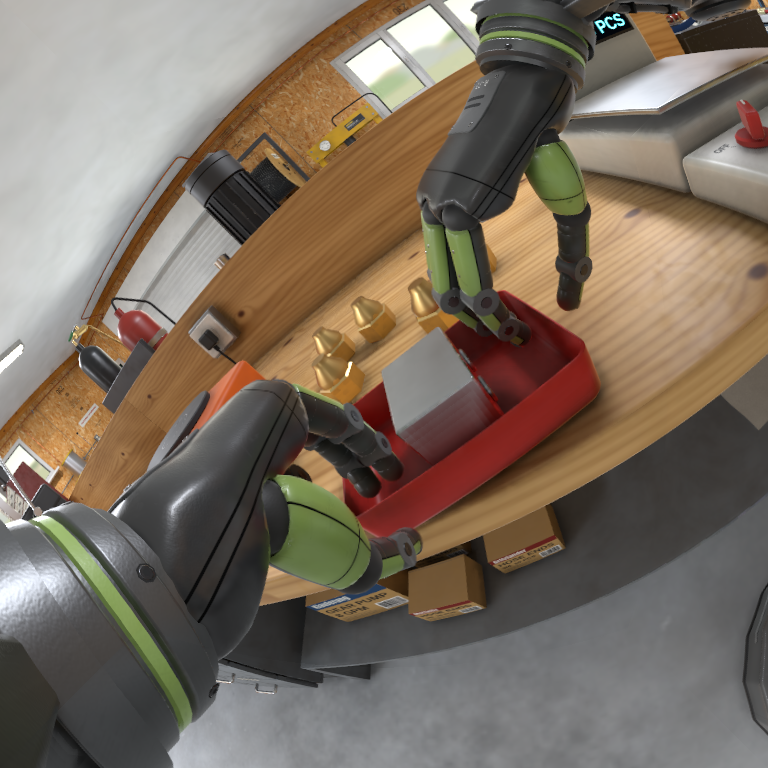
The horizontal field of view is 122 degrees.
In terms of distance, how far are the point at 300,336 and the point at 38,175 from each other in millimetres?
2048

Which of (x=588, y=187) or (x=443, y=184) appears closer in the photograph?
(x=443, y=184)

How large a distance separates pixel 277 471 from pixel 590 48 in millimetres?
258

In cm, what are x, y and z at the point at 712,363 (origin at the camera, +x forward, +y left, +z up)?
(13.4, -17.3, 1.1)

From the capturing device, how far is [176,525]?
63 mm

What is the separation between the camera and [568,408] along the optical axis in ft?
0.560

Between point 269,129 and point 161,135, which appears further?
point 269,129

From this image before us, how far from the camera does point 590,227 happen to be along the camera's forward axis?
0.281m

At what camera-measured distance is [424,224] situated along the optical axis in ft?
0.579

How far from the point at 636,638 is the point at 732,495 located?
42.9cm

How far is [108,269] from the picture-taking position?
323.6cm

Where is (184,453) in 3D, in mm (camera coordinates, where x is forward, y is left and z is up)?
(87, 54, -19)

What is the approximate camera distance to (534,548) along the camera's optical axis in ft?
2.080

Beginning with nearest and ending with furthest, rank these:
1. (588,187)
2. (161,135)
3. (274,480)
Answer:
(274,480)
(588,187)
(161,135)

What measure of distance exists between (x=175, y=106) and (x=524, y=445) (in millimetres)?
3030

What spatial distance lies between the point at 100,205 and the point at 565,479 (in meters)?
3.353

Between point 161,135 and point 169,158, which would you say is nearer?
point 161,135

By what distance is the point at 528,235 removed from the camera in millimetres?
352

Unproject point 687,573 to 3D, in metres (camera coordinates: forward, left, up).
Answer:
(0.583, -0.755, -0.471)

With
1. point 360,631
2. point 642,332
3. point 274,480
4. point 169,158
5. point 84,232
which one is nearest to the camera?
point 274,480

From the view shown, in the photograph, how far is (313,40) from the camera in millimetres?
2205

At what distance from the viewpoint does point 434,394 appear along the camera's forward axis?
0.183 metres

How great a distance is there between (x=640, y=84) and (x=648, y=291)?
309 millimetres
